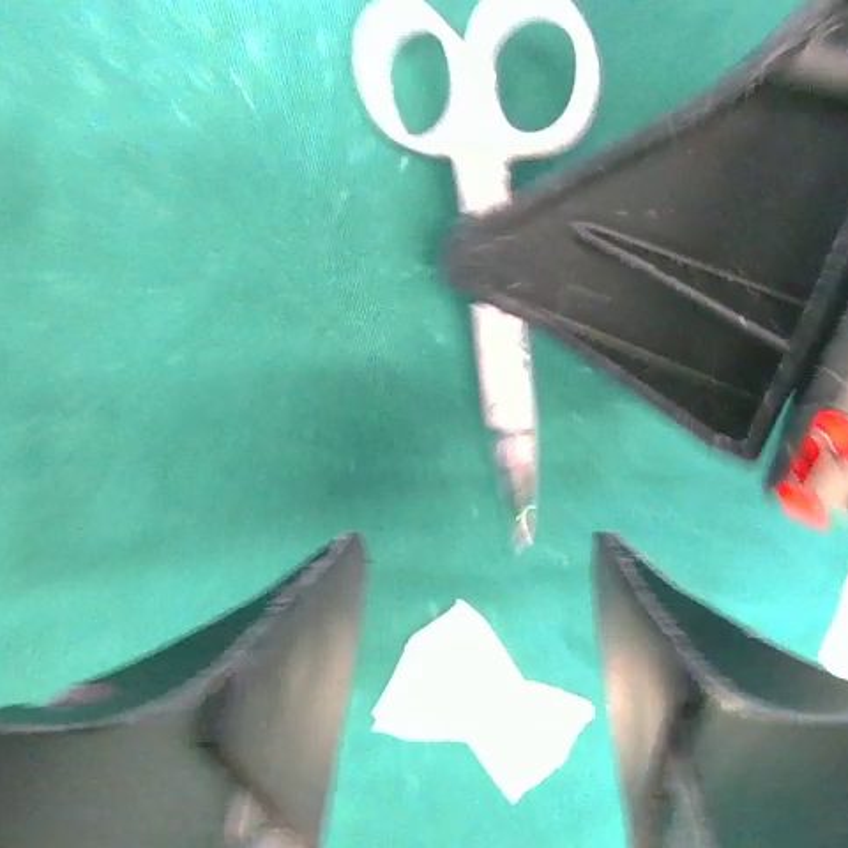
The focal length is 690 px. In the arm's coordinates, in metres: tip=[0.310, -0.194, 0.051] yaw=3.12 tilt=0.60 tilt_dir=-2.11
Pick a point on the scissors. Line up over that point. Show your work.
Scissors: pixel (474, 133)
Spot straight below the gripper: (439, 477)
Error right in the picture ≈ 0.010 m
Error up in the picture ≈ 0.084 m
Picture right, in the arm's axes = (cos(yaw), sin(yaw)) = (cos(3.12), sin(3.12)) = (-1.000, 0.022)
Picture up, in the arm's axes = (-sin(yaw), cos(yaw)) = (-0.022, -1.000)
Move = error right · picture right + error up · picture up = 0.010 · (-1.000, 0.022) + 0.084 · (-0.022, -1.000) = (-0.012, -0.084) m
Target = tip + move = (0.310, -0.194) + (-0.012, -0.084) = (0.298, -0.278) m
Distance to move = √((-0.012)² + (-0.084)²) = 0.085 m
Lined up to begin with (within 0.02 m)? 0.085 ≥ 0.02, so no
